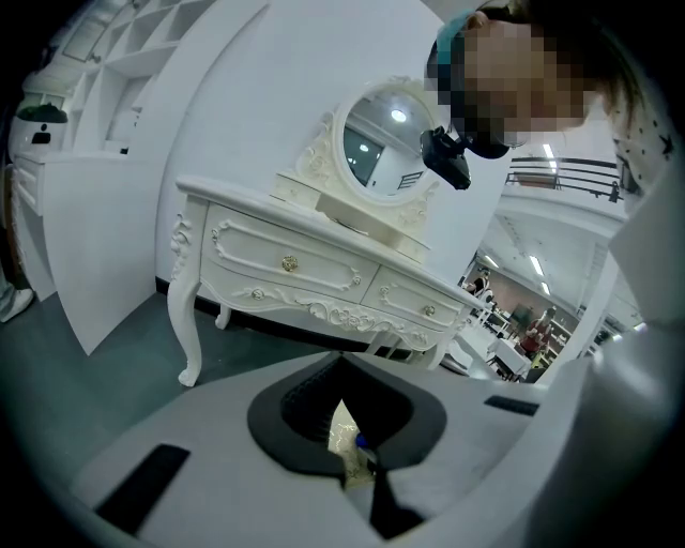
> Let me know the depth of the spot at pixel 227,202. Report lengths in mm. Number only.
241
> is the spot at pixel 447,232 behind the spot at pixel 318,263 depth-wise
Answer yes or no.
yes
> Need the camera-distance difference: the spot at pixel 274,165 minus the spot at pixel 193,283. Report lengths in mm. Number only.
266
> How far away does the spot at pixel 356,253 sit from the point where this was shot, in mm? Number only.
346
